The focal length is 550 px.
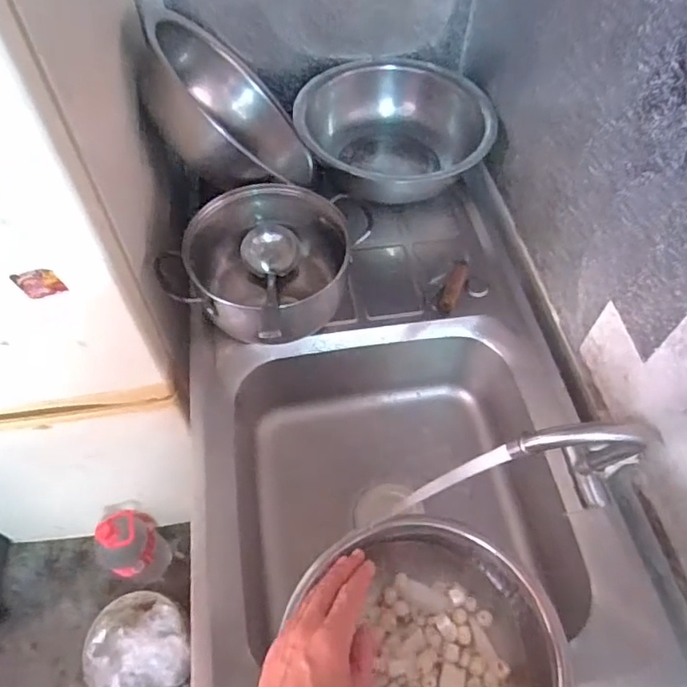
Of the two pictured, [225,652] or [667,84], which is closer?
[667,84]

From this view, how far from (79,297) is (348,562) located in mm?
411

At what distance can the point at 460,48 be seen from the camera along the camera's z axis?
1.046 m

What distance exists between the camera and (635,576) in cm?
61.1

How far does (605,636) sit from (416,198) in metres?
0.689

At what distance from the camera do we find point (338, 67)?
3.340 ft

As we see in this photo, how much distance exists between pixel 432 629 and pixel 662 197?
19.16 inches

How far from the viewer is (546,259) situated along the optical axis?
827 mm

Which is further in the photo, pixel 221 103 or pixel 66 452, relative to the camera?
pixel 66 452

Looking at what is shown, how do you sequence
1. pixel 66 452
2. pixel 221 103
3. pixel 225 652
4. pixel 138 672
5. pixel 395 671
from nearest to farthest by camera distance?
pixel 395 671 < pixel 225 652 < pixel 221 103 < pixel 138 672 < pixel 66 452

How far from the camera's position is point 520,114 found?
897 millimetres

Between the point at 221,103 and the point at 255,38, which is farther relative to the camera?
the point at 255,38

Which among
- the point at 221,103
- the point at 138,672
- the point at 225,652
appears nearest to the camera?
the point at 225,652

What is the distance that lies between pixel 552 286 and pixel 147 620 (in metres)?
1.059

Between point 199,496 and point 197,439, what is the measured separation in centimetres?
7.8

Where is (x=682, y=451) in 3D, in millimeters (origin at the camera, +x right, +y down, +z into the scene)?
(357, 113, 575)

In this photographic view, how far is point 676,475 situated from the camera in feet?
1.939

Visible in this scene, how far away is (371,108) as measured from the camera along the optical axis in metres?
1.009

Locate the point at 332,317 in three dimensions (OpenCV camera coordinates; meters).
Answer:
(-0.016, -0.038, 0.803)

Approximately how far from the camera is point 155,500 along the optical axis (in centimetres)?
132.9

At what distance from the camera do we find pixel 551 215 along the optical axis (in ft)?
2.628

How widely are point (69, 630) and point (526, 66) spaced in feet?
4.970

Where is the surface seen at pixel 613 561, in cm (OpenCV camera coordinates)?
(31.0, 25.0, 62.7)
